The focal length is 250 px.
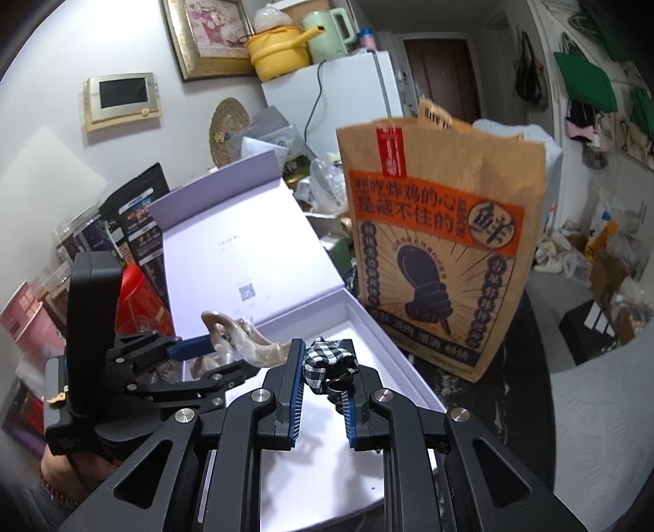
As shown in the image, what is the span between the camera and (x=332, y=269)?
310 millimetres

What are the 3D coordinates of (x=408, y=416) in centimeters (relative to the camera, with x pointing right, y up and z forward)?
(2.6, -4.2, 6.6)

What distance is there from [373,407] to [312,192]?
0.395 metres

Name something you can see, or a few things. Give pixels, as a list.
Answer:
- black-and-white gingham hair tie [327, 360]

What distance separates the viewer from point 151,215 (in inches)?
13.49

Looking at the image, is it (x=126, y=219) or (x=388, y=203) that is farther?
(x=126, y=219)

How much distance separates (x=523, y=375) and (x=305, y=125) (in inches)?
38.75

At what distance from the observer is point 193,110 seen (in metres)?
0.591

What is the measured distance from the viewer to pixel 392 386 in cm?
24.0

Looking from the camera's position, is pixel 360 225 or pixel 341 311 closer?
pixel 360 225

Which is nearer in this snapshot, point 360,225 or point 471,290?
point 471,290

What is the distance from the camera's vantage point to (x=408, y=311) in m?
0.234

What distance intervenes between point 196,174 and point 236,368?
0.694 m

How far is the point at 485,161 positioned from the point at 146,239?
0.467 m

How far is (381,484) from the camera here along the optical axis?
0.162 metres

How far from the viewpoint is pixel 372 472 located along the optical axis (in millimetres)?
173

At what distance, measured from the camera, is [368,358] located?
10.89 inches

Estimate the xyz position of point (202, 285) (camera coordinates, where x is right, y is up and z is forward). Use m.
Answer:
(-0.159, -0.007, 0.306)
